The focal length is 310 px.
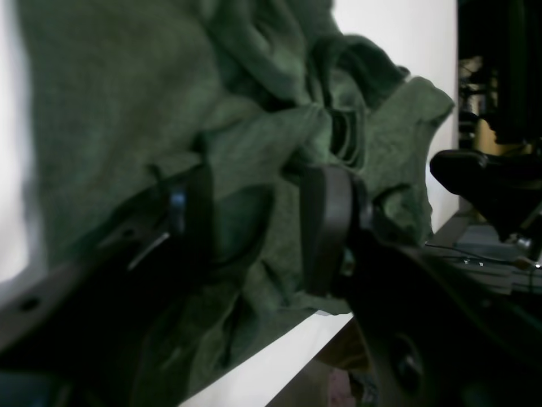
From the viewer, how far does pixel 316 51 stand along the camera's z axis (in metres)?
0.163

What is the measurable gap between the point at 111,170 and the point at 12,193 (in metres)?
0.030

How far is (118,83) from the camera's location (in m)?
0.102

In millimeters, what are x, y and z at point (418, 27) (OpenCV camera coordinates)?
(180, -216, 378)

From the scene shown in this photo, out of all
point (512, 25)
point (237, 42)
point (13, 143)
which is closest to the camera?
point (13, 143)

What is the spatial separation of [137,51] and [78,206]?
56 millimetres

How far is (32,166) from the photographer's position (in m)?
0.095

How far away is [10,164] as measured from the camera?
0.093 metres

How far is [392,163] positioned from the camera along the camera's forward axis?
30.4 centimetres

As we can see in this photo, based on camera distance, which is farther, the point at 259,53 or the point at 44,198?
the point at 259,53

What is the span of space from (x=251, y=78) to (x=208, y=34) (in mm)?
26

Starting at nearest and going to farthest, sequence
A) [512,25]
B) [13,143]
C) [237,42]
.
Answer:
[13,143], [237,42], [512,25]

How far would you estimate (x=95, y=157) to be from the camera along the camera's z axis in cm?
10.0

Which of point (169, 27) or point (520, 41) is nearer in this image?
point (169, 27)

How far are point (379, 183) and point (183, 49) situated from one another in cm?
21.5

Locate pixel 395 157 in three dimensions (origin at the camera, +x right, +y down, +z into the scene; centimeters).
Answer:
(12.6, -4.6, 31.2)

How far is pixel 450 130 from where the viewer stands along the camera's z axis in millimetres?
502

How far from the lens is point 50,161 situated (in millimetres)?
95

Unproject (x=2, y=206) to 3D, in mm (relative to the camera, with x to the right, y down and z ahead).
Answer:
(-83, 1, 93)

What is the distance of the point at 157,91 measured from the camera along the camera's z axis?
4.40 inches

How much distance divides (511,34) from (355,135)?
61.1cm
